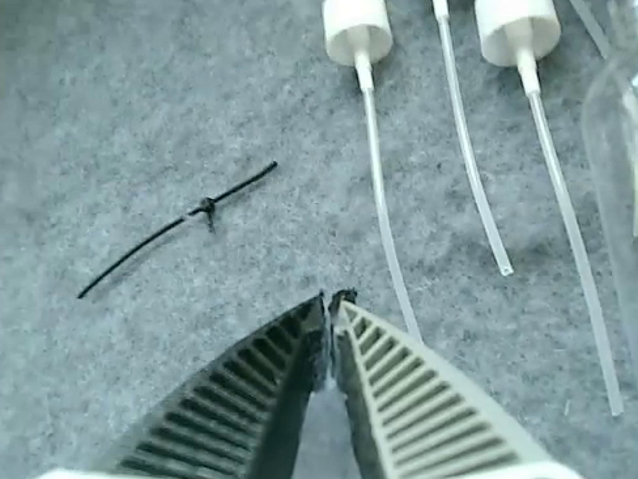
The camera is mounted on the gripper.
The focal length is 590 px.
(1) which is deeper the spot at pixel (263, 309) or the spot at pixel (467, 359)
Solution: the spot at pixel (263, 309)
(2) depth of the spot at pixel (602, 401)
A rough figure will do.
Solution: about 15 cm
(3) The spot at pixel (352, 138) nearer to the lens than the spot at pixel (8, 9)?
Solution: yes
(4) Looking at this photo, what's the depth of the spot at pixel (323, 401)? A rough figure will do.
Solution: about 19 cm
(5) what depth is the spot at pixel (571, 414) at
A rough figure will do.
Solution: about 16 cm
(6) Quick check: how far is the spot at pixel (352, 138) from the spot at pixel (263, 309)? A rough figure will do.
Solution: about 7 cm
